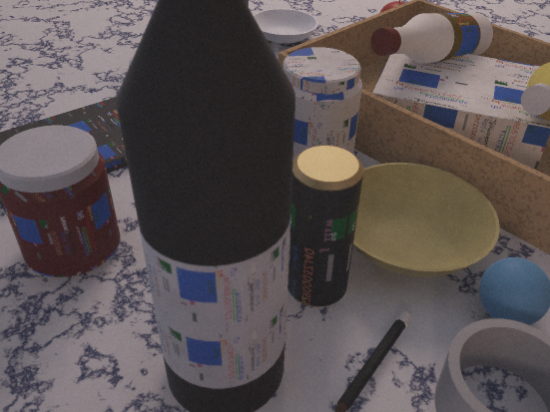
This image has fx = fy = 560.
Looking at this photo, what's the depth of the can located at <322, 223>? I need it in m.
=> 0.410 metres
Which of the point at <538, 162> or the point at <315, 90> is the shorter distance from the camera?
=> the point at <315, 90>
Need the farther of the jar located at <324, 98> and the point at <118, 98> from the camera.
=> the jar located at <324, 98>
